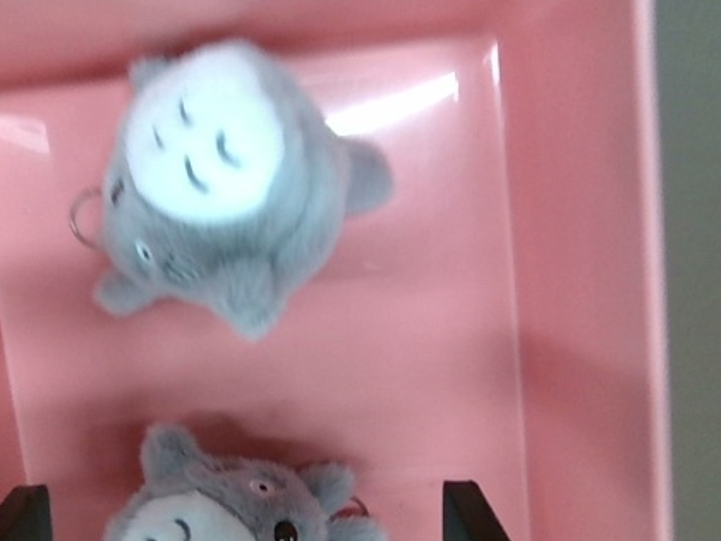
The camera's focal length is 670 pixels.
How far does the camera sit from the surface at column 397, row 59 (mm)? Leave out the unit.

265

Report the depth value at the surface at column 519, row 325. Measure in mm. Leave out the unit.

284

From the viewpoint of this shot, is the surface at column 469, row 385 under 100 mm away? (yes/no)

no

